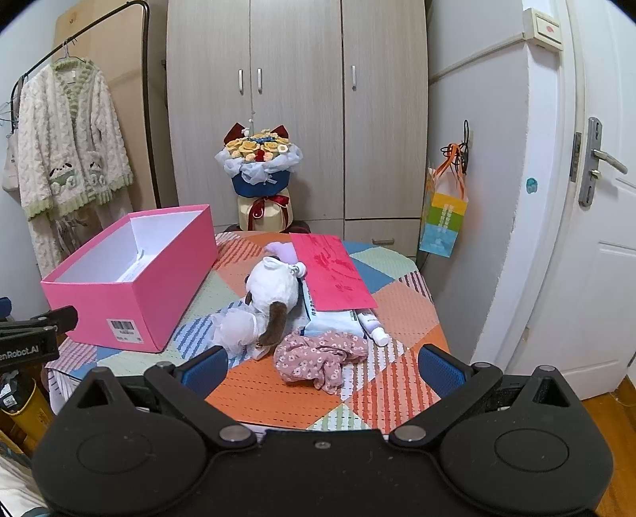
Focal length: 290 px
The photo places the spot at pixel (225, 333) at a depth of 32.4 cm.
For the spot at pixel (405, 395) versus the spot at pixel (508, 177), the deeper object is the spot at pixel (508, 177).
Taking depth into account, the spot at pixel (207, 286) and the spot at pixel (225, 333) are 20.0 cm apart.
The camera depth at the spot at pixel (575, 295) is 61.5 cm.
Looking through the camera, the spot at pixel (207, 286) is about 49.5 cm away.
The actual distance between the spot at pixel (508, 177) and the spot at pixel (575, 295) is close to 40.0 cm.
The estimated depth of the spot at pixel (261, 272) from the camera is 39.2 cm.
